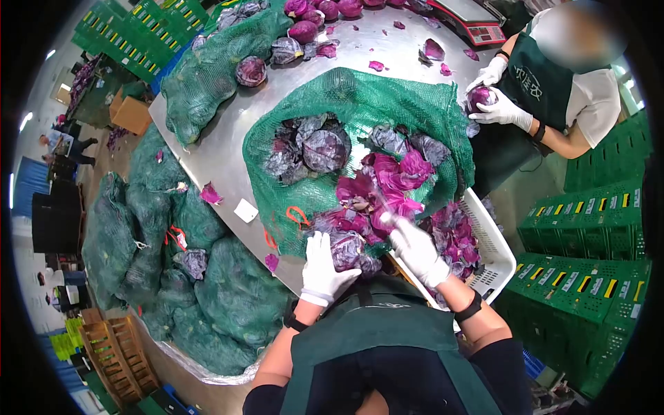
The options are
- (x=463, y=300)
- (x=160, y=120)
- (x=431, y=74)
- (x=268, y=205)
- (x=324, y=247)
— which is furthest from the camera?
(x=160, y=120)

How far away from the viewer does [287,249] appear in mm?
501

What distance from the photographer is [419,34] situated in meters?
0.59

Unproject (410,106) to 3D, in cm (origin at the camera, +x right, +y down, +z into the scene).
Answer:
(19.1, -24.8, 47.3)

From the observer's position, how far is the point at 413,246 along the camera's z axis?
35.6 cm

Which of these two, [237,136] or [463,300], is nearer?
[463,300]

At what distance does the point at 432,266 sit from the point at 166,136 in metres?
1.04

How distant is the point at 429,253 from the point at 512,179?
141.8cm

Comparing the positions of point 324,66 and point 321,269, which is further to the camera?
point 324,66

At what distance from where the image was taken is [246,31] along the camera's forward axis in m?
0.50

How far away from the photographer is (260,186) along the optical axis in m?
0.48

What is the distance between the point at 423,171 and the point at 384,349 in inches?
16.86

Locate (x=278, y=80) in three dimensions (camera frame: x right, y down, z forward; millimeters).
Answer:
(-199, -440, 644)

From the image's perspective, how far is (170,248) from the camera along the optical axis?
2.619 ft

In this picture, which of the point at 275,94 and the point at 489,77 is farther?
the point at 275,94

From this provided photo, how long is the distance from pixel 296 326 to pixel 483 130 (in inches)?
29.67

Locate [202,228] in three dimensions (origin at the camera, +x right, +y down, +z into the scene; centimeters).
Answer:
(-57.2, 10.3, 79.1)

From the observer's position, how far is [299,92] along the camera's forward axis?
494 mm

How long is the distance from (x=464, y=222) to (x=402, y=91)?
650mm

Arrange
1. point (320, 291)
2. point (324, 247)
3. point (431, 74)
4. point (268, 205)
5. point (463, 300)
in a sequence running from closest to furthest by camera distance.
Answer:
1. point (463, 300)
2. point (320, 291)
3. point (324, 247)
4. point (268, 205)
5. point (431, 74)

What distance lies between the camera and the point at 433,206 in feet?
2.04

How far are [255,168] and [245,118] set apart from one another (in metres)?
0.30

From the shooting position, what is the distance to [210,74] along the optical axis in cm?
52.2
